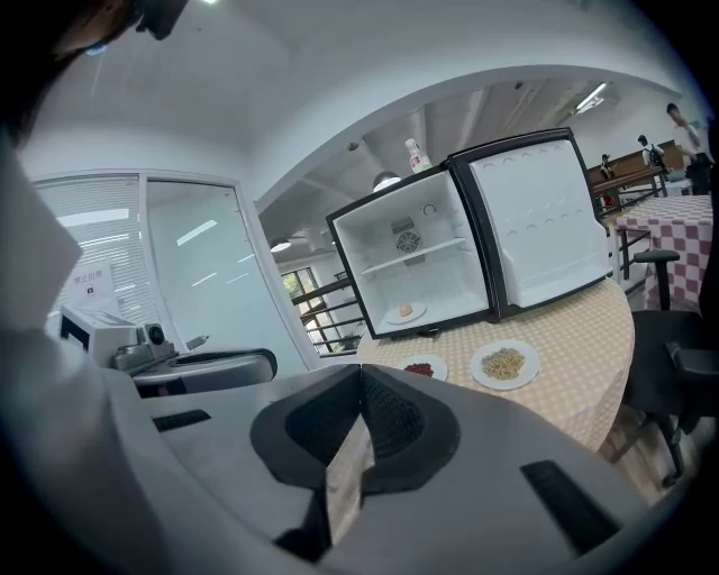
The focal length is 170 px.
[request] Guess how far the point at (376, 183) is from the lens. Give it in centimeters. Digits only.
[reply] 268.5
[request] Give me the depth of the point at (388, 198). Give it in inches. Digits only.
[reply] 18.9
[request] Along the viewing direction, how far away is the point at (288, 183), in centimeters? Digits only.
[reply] 159.0
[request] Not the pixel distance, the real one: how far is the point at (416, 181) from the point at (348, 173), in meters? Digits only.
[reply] 3.897
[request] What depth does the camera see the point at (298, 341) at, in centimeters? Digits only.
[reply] 169.2
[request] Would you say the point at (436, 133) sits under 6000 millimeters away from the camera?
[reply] yes
